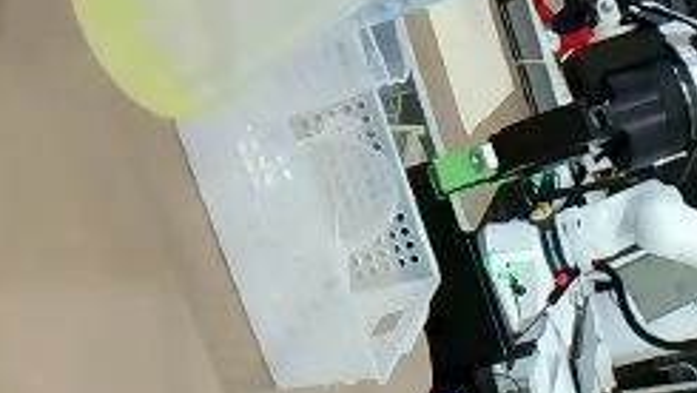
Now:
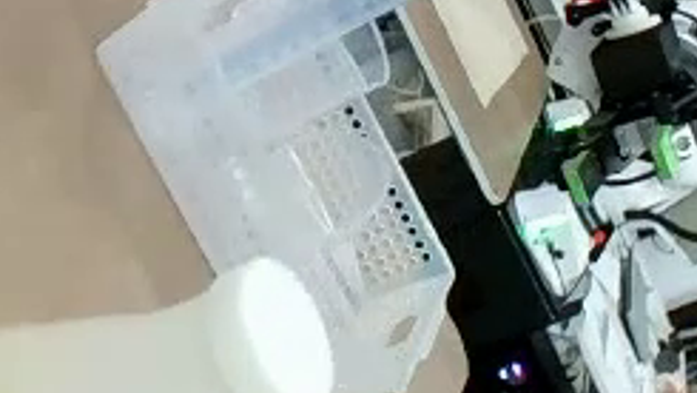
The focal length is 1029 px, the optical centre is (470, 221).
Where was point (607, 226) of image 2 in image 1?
[572, 269]
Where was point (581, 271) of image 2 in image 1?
[539, 312]
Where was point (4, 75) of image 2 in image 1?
[44, 9]
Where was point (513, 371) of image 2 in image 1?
out of view
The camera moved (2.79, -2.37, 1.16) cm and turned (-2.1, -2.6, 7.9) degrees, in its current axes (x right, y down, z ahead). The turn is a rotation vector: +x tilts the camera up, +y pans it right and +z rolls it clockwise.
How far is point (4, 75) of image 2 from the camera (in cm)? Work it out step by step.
In image 1: (44, 9)
Lens distortion: too large to triangulate
Depth ≈ 49.8 cm
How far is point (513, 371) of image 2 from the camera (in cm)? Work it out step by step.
In image 1: out of view, so can't triangulate
Depth ≈ 288.4 cm
